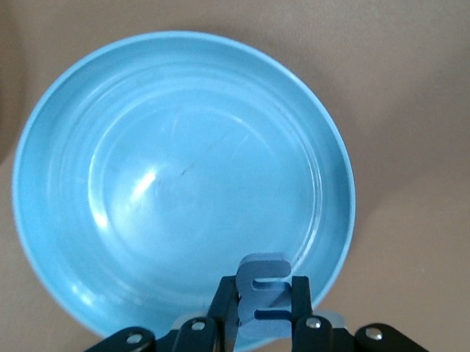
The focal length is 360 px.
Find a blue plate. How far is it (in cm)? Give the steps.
Location: (103, 175)
Edges: (14, 211), (345, 148)
Apparent size = √((345 − 14)² + (211 − 148)²) = 337 px
Physical size ≈ 20.0 cm
Depth = focal length × physical size / apparent size = 360 × 20.0 / 337 = 21.4 cm
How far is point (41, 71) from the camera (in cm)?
21.7
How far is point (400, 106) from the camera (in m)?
0.226
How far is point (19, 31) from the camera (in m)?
0.212
